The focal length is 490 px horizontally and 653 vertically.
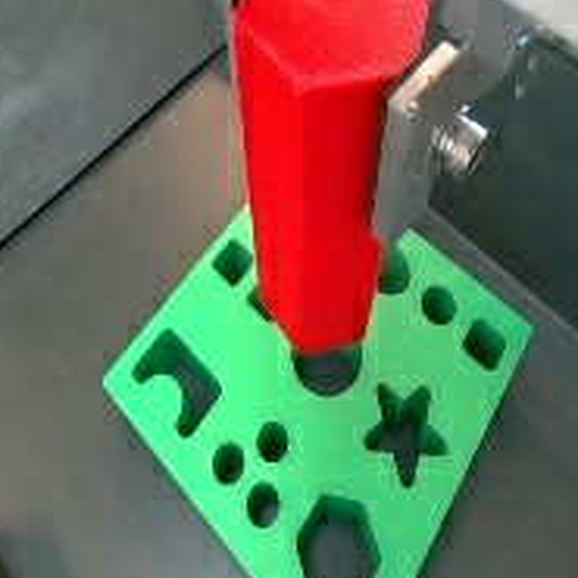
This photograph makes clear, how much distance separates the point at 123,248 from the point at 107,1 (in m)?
0.209

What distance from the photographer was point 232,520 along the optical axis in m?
0.325

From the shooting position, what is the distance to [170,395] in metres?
0.360

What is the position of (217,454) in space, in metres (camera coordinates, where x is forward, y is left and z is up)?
(0.346, 0.050, -0.086)

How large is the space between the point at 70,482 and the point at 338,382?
22.0 centimetres

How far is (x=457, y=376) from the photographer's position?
356mm

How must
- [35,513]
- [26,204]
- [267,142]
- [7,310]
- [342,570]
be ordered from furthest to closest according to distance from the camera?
[26,204]
[7,310]
[35,513]
[342,570]
[267,142]

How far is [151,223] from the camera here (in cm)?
48.2

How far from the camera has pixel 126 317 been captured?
44.2 centimetres

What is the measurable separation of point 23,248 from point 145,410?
21.9 centimetres

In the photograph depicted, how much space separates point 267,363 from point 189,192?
194mm

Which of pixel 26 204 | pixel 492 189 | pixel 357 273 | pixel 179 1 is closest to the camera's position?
pixel 357 273

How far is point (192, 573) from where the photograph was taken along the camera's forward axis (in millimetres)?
359

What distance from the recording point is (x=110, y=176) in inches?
20.02

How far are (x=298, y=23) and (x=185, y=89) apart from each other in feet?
1.553

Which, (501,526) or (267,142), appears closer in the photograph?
(267,142)

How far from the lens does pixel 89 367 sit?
1.391 ft

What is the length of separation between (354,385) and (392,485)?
0.058 m

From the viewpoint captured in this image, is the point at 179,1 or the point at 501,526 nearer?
the point at 501,526

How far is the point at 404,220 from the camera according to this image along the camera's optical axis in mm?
133

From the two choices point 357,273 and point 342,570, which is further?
point 342,570

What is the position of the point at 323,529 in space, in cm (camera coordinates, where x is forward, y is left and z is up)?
(36.2, -2.5, -13.1)

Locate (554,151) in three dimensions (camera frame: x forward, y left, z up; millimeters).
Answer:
(348, -194, 75)
